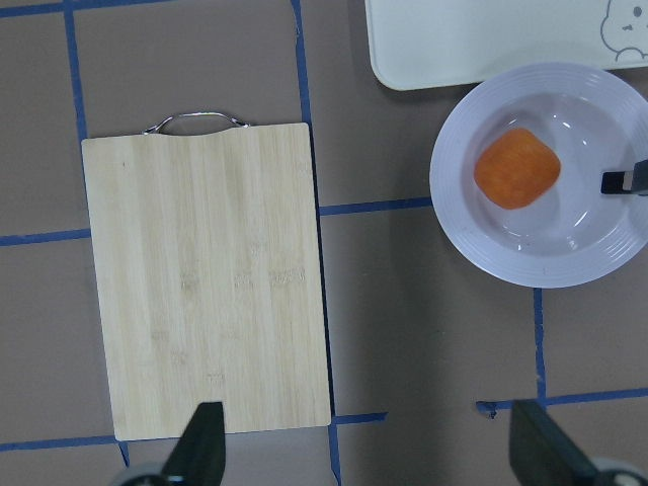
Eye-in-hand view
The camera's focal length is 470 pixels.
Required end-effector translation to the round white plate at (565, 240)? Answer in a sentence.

You'd move 246mm to the right, 22mm up and 360mm forward.

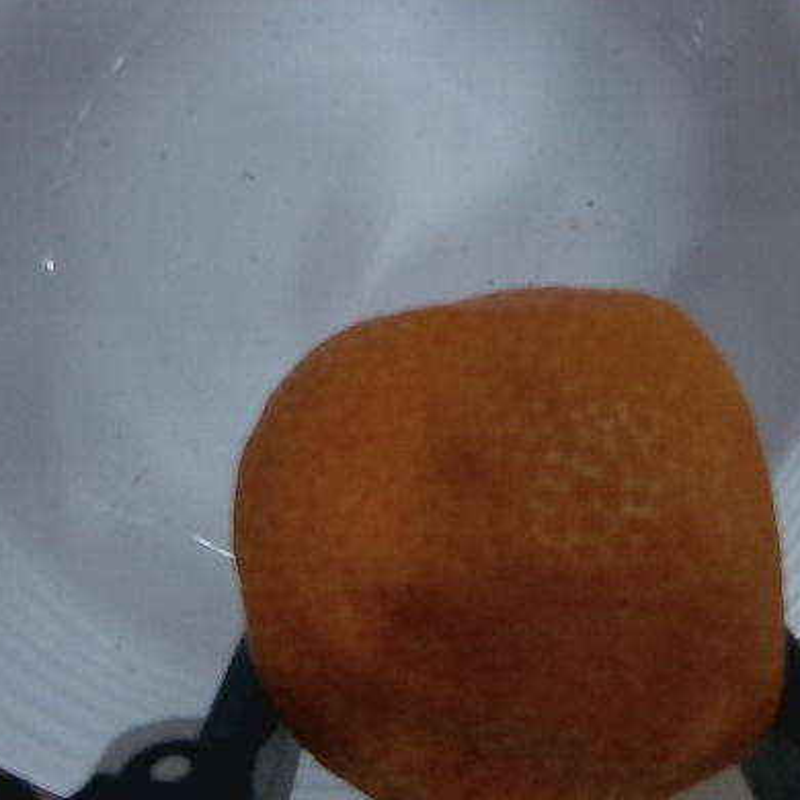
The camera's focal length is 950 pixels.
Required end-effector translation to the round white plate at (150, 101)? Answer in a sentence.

You'd move 60mm to the left, 92mm up and 11mm forward.

